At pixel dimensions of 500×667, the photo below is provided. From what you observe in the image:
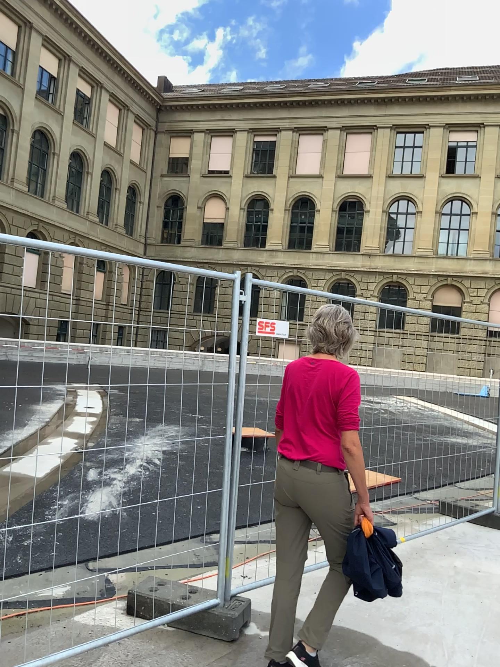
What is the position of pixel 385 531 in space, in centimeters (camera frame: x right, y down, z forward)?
(62, 93, 258)

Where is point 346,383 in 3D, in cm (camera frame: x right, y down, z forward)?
(44, 24, 254)

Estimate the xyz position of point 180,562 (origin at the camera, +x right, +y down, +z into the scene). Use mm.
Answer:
(-501, 1621, 3887)

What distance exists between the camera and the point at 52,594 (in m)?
3.28

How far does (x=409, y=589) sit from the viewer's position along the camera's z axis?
3777 millimetres

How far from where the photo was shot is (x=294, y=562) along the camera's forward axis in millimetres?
2695

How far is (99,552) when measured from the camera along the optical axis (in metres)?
3.80

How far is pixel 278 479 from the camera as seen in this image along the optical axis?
2637 millimetres

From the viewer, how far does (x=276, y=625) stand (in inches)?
101

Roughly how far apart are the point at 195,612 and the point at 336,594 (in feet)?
2.73

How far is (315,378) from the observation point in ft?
8.44

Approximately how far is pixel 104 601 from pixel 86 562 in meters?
0.57

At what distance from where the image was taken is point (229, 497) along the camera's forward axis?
307cm

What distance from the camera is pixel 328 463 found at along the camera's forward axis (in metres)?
2.53
